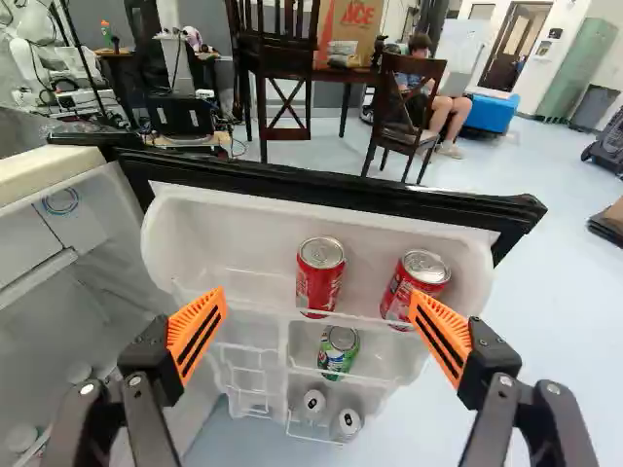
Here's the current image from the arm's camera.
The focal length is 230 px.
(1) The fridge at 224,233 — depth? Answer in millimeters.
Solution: 305
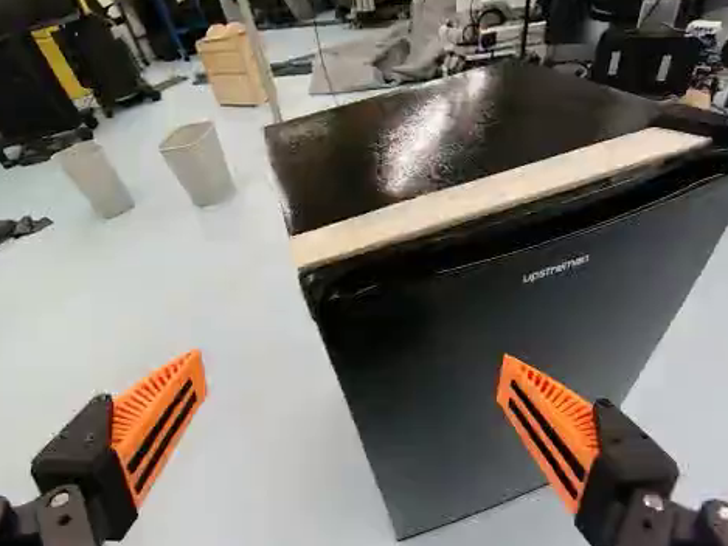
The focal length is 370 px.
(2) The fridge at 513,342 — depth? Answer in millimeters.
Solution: 427
